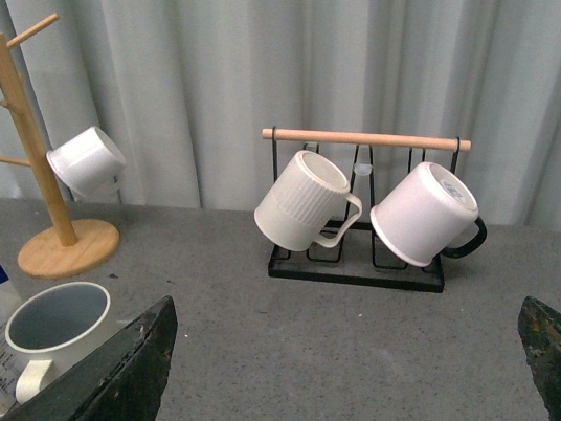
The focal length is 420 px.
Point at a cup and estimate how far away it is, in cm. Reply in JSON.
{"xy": [312, 187], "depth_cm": 45.7}
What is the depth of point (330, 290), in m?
0.523
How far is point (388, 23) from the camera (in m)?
0.555
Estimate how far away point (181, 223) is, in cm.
65.8
